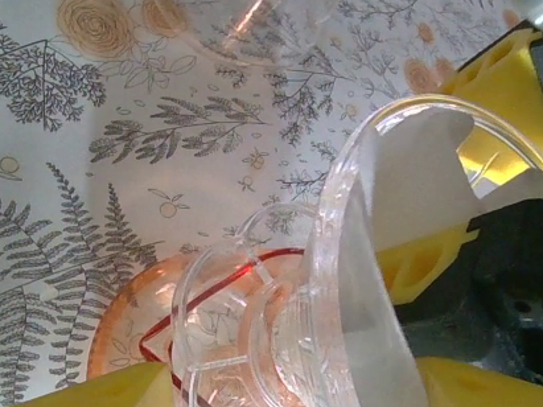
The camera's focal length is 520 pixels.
- farther from viewpoint the point at column 319, row 329 vs the point at column 349, row 105: the point at column 349, row 105
- closest between the point at column 62, row 36 and the point at column 375, row 357: the point at column 375, row 357
- lens-to-point at column 200, row 237 distance: 262 mm
- the point at column 349, row 105 to the point at column 319, row 329 straight line: 288 mm
- the point at column 329, row 157 depth value: 331 mm
